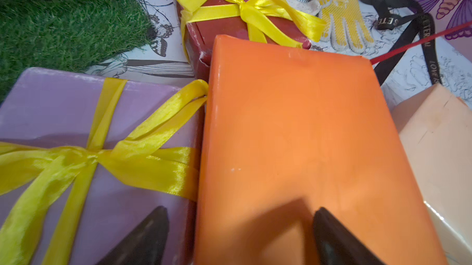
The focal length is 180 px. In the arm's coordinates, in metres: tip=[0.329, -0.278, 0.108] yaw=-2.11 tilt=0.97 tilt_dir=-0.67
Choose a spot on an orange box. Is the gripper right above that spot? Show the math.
Orange box: pixel (302, 147)
Going straight down, the gripper lands at: (241, 216)
Error right in the image ≈ 0.035 m
Error up in the image ≈ 0.035 m
Image right, in the arm's axes = (cos(yaw), sin(yaw)) = (cos(-2.11), sin(-2.11)) = (-0.513, -0.858)
Image up, in the arm's axes = (-sin(yaw), cos(yaw)) = (0.858, -0.513)
Move = error right × image right + error up × image up = 0.035 × (-0.513, -0.858) + 0.035 × (0.858, -0.513) = (0.012, -0.048) m
Goal = tip + move = (0.329, -0.278) + (0.012, -0.048) = (0.341, -0.326) m
Length of the move = √(0.012² + (-0.048)²) = 0.049 m
Lined up (within 0.02 m)? 0.049 ≥ 0.02, so no
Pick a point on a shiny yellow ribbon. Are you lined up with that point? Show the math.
Shiny yellow ribbon: pixel (148, 167)
Going straight down, the gripper lands at: (241, 216)
Error right in the image ≈ -0.058 m
Error up in the image ≈ 0.027 m
Image right, in the arm's axes = (cos(yaw), sin(yaw)) = (cos(-2.11), sin(-2.11)) = (-0.513, -0.858)
Image up, in the arm's axes = (-sin(yaw), cos(yaw)) = (0.858, -0.513)
Move = error right × image right + error up × image up = -0.058 × (-0.513, -0.858) + 0.027 × (0.858, -0.513) = (0.053, 0.036) m
Goal = tip + move = (0.329, -0.278) + (0.053, 0.036) = (0.382, -0.242) m
Length of the move = √(0.053² + 0.036²) = 0.064 m
Lined up (within 0.02 m)? 0.064 ≥ 0.02, so no
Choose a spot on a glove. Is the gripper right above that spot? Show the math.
Glove: pixel (346, 29)
Going straight down, the gripper lands at: (241, 216)
Error right in the image ≈ 0.225 m
Error up in the image ≈ 0.305 m
Image right, in the arm's axes = (cos(yaw), sin(yaw)) = (cos(-2.11), sin(-2.11)) = (-0.513, -0.858)
Image up, in the arm's axes = (-sin(yaw), cos(yaw)) = (0.858, -0.513)
Move = error right × image right + error up × image up = 0.225 × (-0.513, -0.858) + 0.305 × (0.858, -0.513) = (0.146, -0.350) m
Goal = tip + move = (0.329, -0.278) + (0.146, -0.350) = (0.475, -0.628) m
Length of the move = √(0.146² + (-0.350)²) = 0.379 m
Lined up (within 0.02 m)? 0.379 ≥ 0.02, so no
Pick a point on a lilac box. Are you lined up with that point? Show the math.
Lilac box: pixel (47, 108)
Going straight down, the gripper lands at: (241, 216)
Error right in the image ≈ -0.131 m
Error up in the image ≈ 0.061 m
Image right, in the arm's axes = (cos(yaw), sin(yaw)) = (cos(-2.11), sin(-2.11)) = (-0.513, -0.858)
Image up, in the arm's axes = (-sin(yaw), cos(yaw)) = (0.858, -0.513)
Move = error right × image right + error up × image up = -0.131 × (-0.513, -0.858) + 0.061 × (0.858, -0.513) = (0.120, 0.081) m
Goal = tip + move = (0.329, -0.278) + (0.120, 0.081) = (0.449, -0.197) m
Length of the move = √(0.120² + 0.081²) = 0.145 m
Lined up (within 0.02 m)? 0.145 ≥ 0.02, so no
